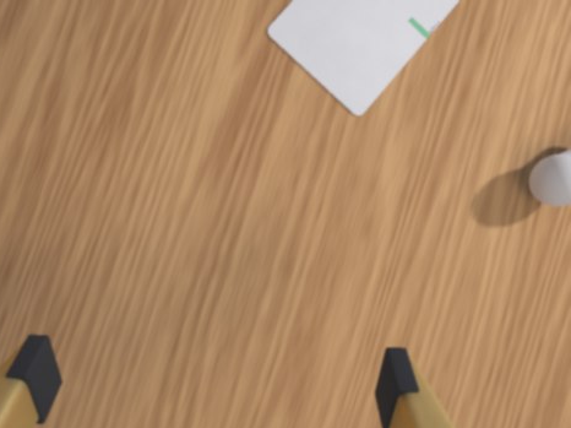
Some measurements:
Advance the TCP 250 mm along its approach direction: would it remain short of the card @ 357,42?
No
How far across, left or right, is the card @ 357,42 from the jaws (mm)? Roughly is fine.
51 mm to the right
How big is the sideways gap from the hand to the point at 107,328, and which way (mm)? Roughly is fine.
49 mm to the left
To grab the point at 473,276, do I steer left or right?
Right
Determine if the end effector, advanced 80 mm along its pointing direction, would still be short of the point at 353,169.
Yes
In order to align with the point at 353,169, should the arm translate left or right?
Right
